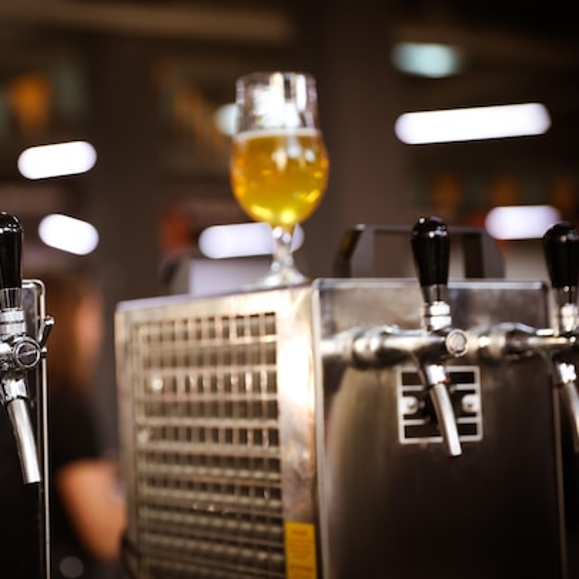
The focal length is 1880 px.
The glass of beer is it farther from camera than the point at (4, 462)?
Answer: Yes
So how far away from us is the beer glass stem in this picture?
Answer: 1.63m
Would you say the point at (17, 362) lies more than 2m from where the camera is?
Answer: No
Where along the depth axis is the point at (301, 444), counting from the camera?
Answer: 1.45m
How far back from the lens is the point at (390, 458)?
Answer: 1.45m
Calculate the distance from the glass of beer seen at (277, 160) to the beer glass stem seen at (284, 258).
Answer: 0.09m
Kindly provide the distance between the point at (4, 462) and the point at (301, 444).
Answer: 0.23m
